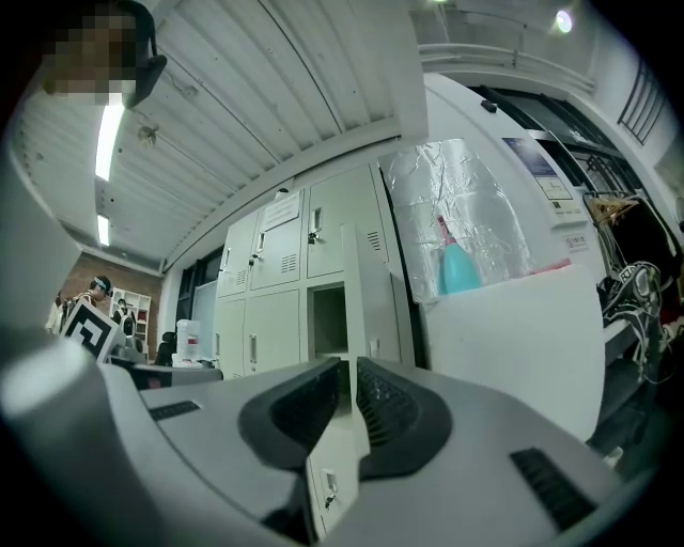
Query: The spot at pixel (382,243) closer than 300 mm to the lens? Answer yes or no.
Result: No.
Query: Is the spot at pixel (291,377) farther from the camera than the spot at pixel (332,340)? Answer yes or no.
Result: No.
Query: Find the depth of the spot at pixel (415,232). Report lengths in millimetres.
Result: Approx. 483 mm.
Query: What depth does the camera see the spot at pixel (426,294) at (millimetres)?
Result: Approx. 421 mm.
